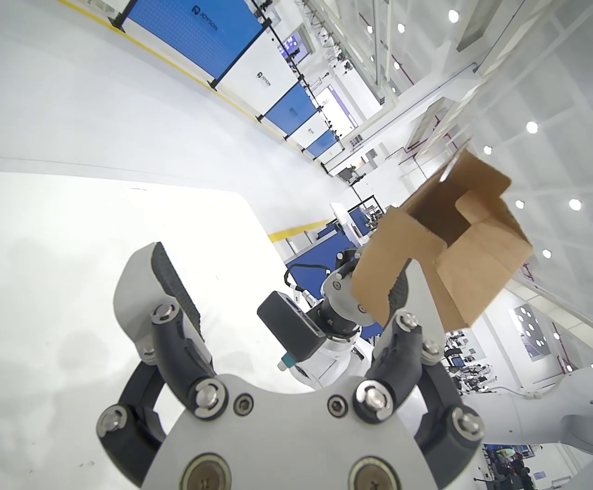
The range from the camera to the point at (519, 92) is 3.82 meters.
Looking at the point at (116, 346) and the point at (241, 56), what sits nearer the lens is the point at (116, 346).
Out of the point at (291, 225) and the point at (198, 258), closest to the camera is the point at (198, 258).
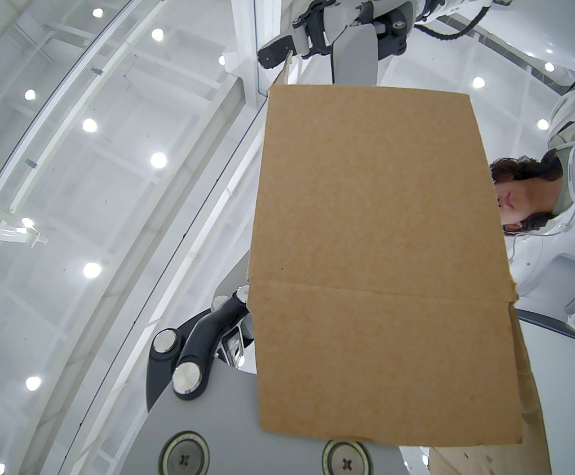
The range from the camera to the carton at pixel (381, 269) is 0.06 meters.
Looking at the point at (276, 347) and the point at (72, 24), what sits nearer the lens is the point at (276, 347).
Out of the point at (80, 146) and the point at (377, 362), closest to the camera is the point at (377, 362).
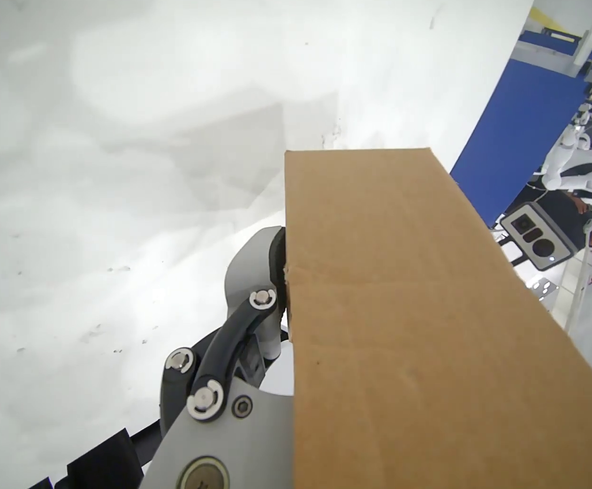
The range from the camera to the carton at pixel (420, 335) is 0.07 meters.
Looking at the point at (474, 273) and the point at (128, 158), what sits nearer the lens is the point at (474, 273).
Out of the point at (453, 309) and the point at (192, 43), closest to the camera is the point at (453, 309).
